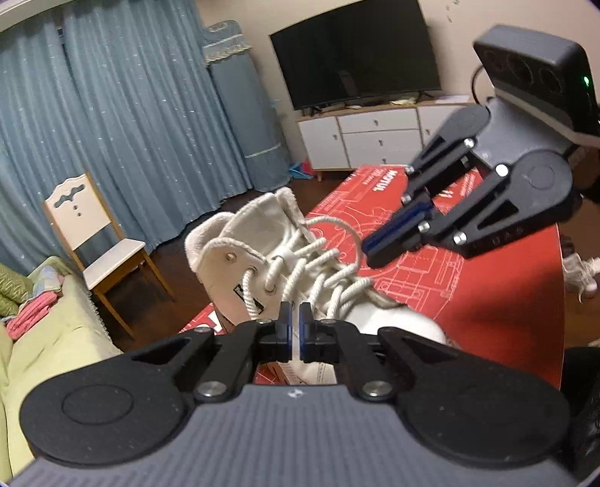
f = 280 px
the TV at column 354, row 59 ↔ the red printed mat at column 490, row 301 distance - 199 cm
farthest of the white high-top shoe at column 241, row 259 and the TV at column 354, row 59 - the TV
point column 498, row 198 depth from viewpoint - 13 cm
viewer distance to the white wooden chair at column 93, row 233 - 146 cm
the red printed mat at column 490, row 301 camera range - 23 cm
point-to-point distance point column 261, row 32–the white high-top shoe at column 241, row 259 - 263 cm
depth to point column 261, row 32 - 199 cm
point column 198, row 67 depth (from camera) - 215 cm
